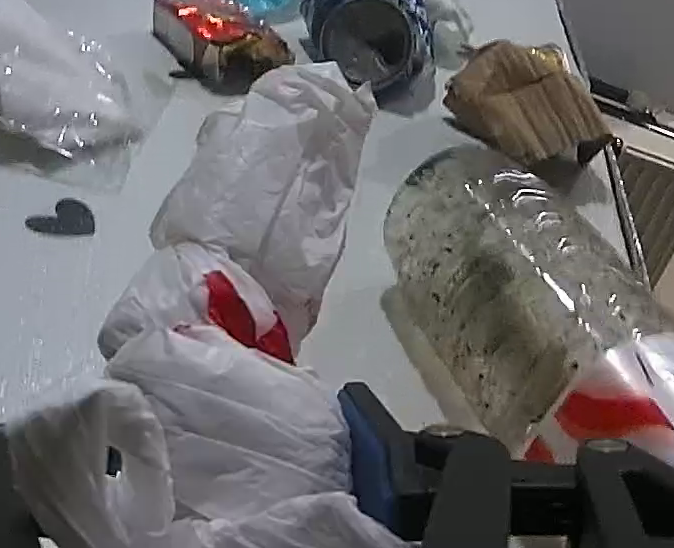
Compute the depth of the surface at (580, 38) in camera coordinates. 114.6 centimetres
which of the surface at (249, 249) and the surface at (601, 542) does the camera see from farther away The surface at (249, 249)
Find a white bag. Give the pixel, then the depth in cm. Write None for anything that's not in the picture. (224, 455), 11.6 centimetres
